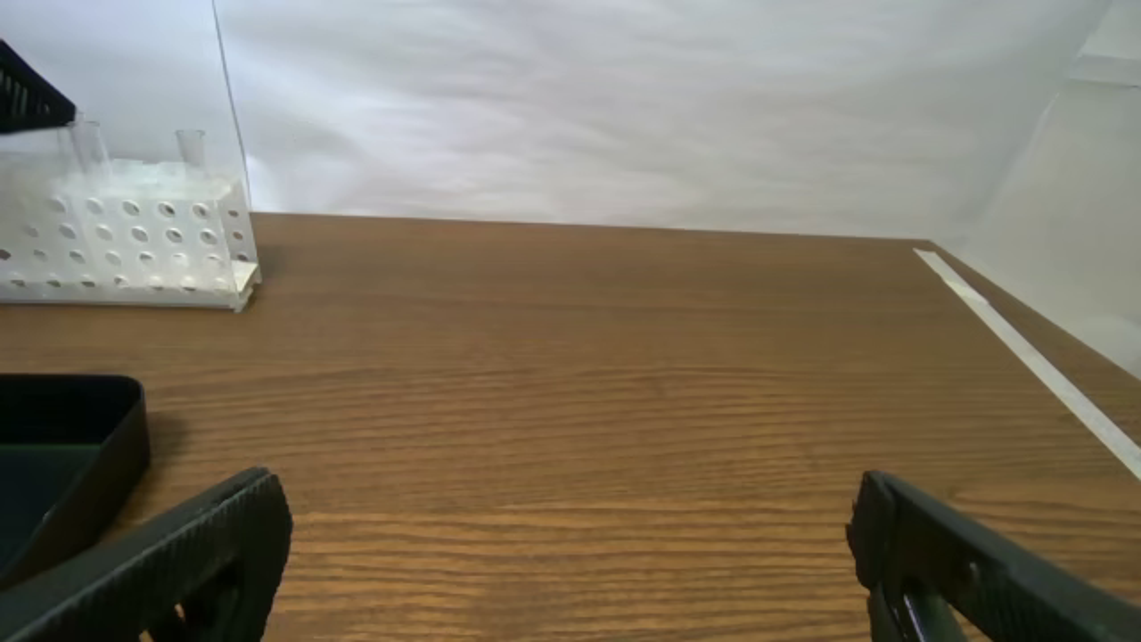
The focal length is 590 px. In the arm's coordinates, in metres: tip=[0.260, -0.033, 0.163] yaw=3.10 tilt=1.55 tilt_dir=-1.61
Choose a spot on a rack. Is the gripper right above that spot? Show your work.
Rack: pixel (129, 245)
Spot straight below the gripper: below the picture
Error right in the picture ≈ -0.304 m
Error up in the picture ≈ 0.303 m
Picture right, in the arm's axes = (cos(yaw), sin(yaw)) = (cos(3.10), sin(3.10)) = (-0.999, 0.042)
Picture up, in the arm's axes = (-sin(yaw), cos(yaw)) = (-0.042, -0.999)
Move = error right × picture right + error up × picture up = -0.304 × (-0.999, 0.042) + 0.303 × (-0.042, -0.999) = (0.291, -0.315) m
Goal = tip + move = (0.260, -0.033) + (0.291, -0.315) = (0.551, -0.348) m
Distance to move = √(0.291² + (-0.315)²) = 0.429 m
Lined up (within 0.02 m)? 0.429 ≥ 0.02, so no
